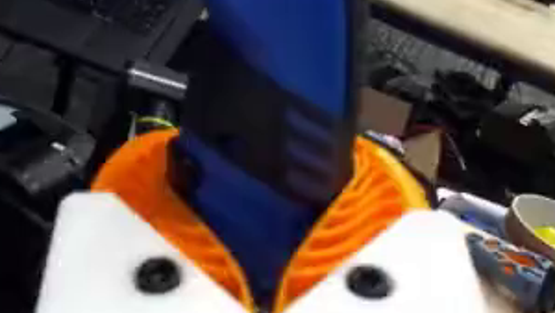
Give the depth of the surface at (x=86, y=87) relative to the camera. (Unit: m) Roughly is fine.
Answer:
1.95
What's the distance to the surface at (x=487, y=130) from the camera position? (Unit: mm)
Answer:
2556
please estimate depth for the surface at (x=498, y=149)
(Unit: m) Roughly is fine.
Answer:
2.54
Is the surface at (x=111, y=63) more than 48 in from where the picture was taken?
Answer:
no
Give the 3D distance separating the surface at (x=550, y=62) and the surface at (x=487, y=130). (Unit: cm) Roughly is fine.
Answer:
57
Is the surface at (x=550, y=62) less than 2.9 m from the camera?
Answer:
yes
